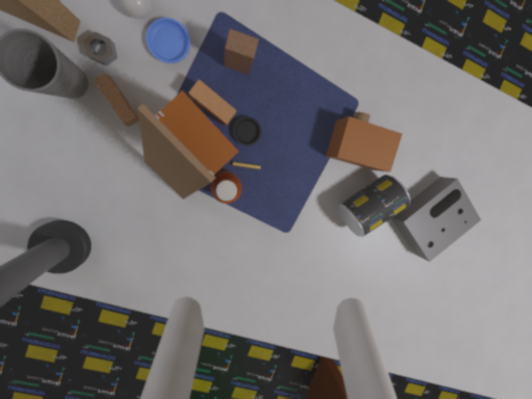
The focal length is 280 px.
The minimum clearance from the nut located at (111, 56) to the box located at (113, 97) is 18 mm.
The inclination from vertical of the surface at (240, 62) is 0°.
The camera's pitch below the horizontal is 77°.
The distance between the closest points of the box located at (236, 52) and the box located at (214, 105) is 50 mm.
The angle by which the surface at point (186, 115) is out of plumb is 90°.
